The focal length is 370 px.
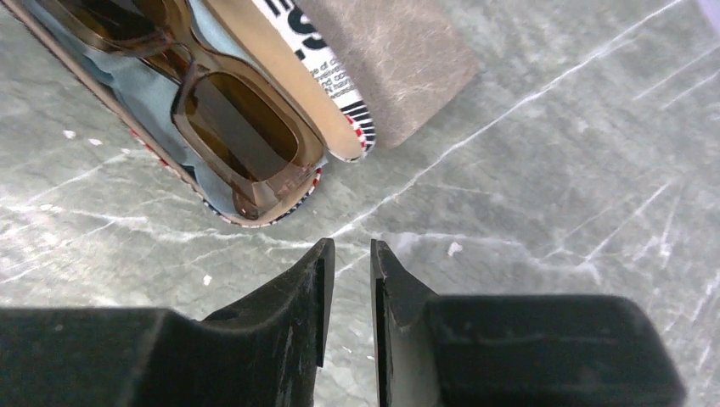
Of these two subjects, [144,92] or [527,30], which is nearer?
[144,92]

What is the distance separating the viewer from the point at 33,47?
0.540 feet

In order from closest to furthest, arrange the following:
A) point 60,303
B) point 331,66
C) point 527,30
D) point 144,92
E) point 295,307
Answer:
point 295,307 → point 331,66 → point 144,92 → point 60,303 → point 527,30

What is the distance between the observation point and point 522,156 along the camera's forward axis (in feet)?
0.769

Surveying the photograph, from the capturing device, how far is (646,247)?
267 mm

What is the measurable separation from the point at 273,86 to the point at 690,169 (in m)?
0.306

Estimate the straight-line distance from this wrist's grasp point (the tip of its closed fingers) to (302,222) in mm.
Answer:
60

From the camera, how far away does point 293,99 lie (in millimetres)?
154

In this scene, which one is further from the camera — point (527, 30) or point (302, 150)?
point (527, 30)

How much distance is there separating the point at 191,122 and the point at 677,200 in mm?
329

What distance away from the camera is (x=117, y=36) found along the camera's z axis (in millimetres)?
149

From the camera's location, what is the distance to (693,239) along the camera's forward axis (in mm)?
278

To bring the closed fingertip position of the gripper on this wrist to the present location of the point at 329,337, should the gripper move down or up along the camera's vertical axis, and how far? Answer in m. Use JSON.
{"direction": "down", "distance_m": 0.059}

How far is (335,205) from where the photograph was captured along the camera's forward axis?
205 mm

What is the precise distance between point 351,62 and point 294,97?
3.5 cm

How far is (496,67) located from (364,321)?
173 mm

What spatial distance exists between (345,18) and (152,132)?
98 millimetres

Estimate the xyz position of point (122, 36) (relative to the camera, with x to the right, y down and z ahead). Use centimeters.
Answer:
(-10.0, -6.8, 14.9)

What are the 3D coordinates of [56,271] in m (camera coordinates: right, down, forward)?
(-0.147, 0.033, 0.173)

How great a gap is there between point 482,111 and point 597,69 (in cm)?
9.2

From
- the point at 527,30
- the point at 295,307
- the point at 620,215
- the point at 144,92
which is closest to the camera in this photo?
the point at 295,307

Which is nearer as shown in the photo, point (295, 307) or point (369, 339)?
point (295, 307)

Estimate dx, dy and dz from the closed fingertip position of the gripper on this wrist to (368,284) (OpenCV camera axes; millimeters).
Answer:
(7, 29, 64)

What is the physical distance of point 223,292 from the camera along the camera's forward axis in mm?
193

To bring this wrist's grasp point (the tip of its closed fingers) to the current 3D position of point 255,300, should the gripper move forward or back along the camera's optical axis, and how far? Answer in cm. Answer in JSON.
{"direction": "back", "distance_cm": 6.6}

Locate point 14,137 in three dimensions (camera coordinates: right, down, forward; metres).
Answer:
(-0.160, -0.029, 0.165)

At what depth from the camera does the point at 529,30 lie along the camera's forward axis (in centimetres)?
23.0
